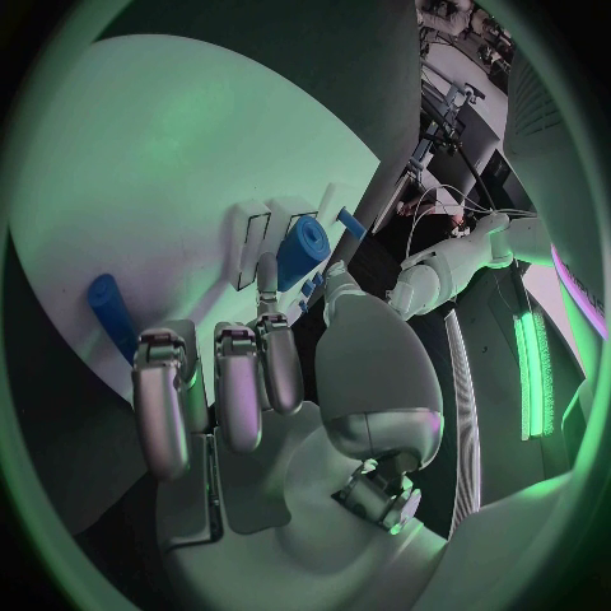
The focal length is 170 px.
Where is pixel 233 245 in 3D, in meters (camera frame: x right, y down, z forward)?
(-0.044, -0.032, 0.106)

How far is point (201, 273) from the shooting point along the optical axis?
0.331 feet

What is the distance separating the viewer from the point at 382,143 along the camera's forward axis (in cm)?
20.7

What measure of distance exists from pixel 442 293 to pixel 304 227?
34.3cm

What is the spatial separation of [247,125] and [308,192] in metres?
0.087

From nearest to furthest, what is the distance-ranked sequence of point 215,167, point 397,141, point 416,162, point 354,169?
point 215,167 < point 354,169 < point 397,141 < point 416,162

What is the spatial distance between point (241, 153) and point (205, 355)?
161 mm

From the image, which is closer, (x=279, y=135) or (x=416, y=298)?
(x=279, y=135)

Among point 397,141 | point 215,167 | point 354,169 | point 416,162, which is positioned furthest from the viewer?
point 416,162

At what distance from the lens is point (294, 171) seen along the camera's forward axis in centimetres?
11.1

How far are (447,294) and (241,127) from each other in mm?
413

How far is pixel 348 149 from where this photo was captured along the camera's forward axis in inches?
5.66

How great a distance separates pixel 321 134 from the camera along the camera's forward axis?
104mm

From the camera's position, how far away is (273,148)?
84mm

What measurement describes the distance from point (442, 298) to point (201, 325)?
16.68 inches

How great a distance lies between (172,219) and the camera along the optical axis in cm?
6.4

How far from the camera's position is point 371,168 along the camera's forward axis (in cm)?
22.6

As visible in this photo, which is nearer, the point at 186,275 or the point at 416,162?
the point at 186,275

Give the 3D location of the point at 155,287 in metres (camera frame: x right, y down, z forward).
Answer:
(-0.080, -0.008, 0.075)

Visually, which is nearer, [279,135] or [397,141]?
[279,135]

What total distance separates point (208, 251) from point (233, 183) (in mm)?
36

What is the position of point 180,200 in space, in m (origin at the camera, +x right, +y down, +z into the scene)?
(-0.055, -0.038, 0.062)

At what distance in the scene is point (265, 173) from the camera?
0.093m
